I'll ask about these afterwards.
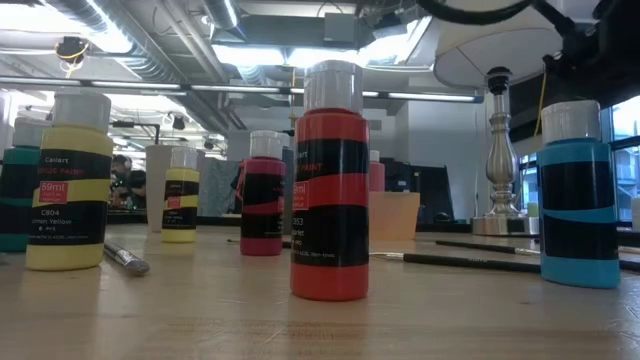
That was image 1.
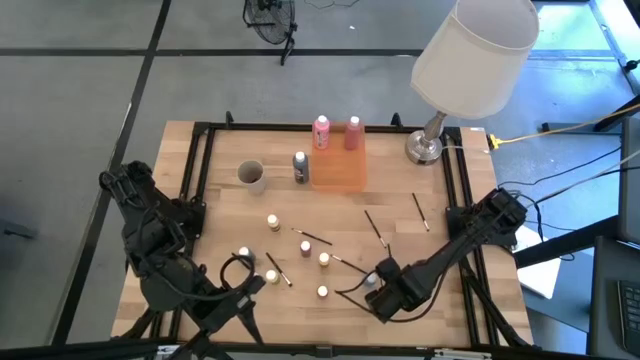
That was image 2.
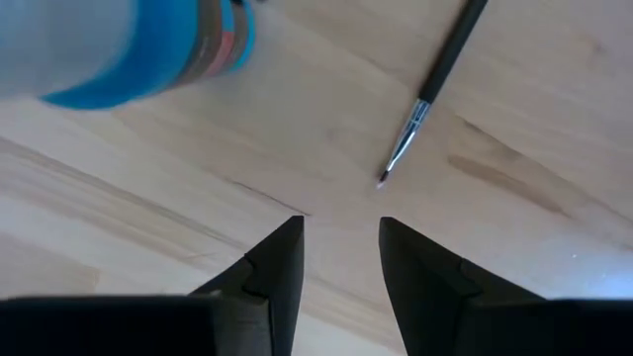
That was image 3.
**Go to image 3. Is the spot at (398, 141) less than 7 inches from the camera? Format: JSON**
{"answer": true}

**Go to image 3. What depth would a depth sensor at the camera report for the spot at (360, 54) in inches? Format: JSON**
{"answer_in": 4.7}

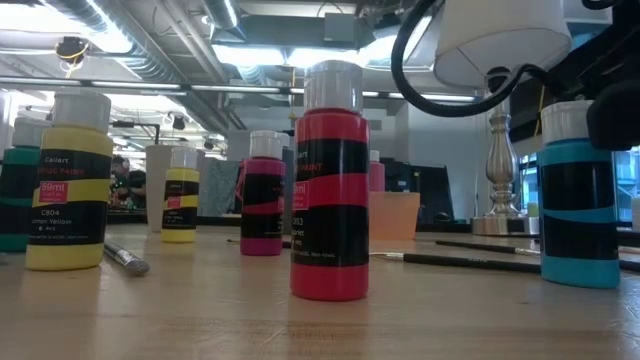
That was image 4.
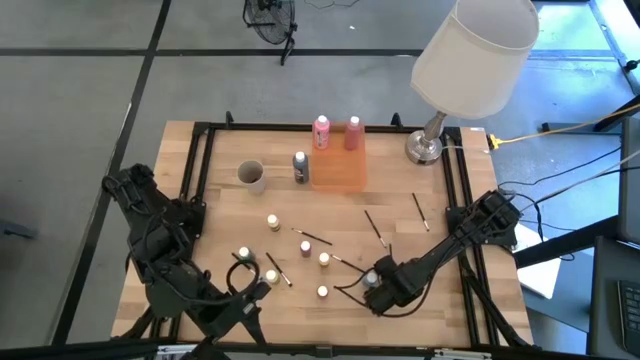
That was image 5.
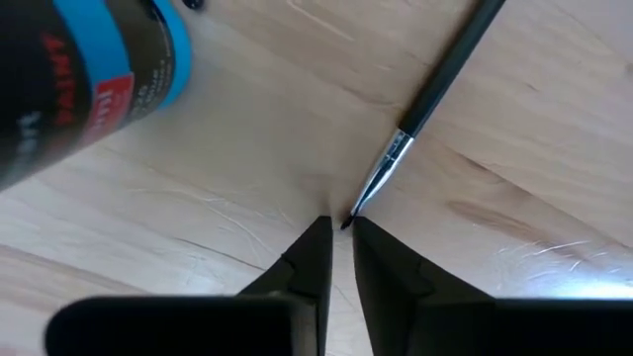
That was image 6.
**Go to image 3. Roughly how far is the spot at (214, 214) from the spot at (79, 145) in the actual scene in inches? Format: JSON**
{"answer_in": 2.4}

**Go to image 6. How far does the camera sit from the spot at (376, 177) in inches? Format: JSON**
{"answer_in": 3.7}

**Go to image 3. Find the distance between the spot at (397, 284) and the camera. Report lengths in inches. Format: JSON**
{"answer_in": 3.5}

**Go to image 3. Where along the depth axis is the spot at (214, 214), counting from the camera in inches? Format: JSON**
{"answer_in": 5.6}

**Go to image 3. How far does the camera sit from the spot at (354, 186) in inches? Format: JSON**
{"answer_in": 5.5}

